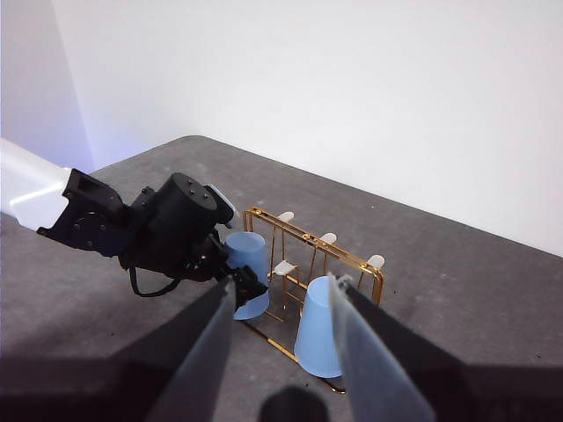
fingertips to the rack at 303,236 under 20 cm? Answer yes or no.
No.
